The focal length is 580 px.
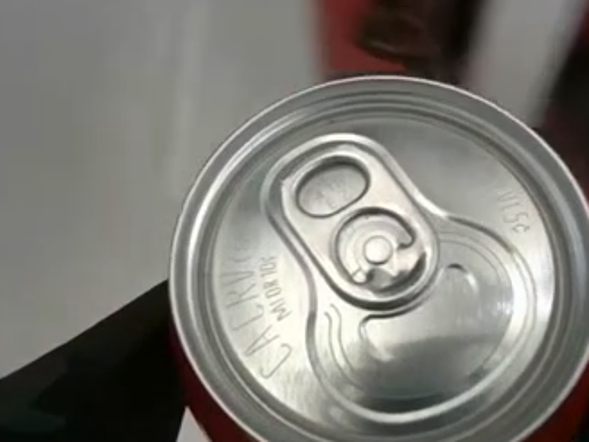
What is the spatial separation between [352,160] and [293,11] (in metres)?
0.21

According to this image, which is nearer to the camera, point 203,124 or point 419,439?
point 419,439

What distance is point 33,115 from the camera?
0.839 feet

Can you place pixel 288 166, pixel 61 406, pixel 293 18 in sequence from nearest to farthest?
pixel 61 406 < pixel 288 166 < pixel 293 18

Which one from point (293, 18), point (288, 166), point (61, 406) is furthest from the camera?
point (293, 18)

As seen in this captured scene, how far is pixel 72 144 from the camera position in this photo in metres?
0.25

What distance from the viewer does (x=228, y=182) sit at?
0.08 metres

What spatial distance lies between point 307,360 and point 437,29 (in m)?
0.14

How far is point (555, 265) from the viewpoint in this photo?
0.07 meters

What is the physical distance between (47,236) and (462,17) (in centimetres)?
17.1

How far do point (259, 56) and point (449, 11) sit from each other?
106 mm

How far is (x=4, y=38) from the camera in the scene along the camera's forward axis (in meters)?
0.28

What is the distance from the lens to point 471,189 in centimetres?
7.7

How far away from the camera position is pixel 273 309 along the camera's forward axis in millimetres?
73

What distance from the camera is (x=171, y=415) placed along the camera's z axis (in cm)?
9.4

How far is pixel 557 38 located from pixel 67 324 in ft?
0.75

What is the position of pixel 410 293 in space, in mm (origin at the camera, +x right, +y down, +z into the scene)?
(14, 9, 70)

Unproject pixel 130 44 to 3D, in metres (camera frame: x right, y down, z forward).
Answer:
(-0.077, -0.083, 0.268)

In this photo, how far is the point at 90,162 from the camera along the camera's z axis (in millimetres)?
241

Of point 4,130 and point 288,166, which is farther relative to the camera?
point 4,130

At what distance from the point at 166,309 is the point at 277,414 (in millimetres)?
29

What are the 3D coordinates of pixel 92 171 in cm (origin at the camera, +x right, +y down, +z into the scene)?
(-8.3, -2.0, 23.9)

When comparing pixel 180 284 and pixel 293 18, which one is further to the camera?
pixel 293 18
